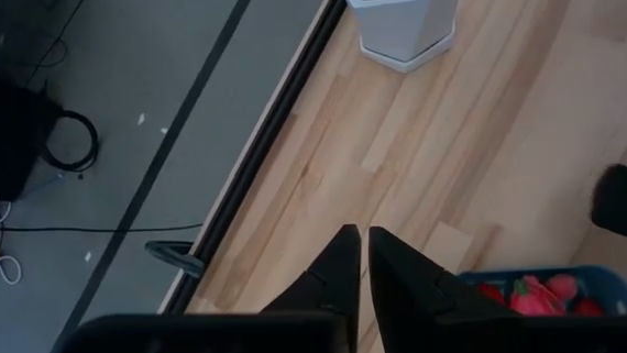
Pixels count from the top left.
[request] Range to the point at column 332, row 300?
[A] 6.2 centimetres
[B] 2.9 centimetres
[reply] A
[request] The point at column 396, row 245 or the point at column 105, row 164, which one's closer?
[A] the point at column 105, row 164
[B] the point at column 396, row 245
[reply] B
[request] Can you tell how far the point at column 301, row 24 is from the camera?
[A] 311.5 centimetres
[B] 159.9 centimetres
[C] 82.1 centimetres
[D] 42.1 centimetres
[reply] B
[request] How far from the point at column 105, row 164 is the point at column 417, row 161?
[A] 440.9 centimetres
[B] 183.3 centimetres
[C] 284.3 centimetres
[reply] B
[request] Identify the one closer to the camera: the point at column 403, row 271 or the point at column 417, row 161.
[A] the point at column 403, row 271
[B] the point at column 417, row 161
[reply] A
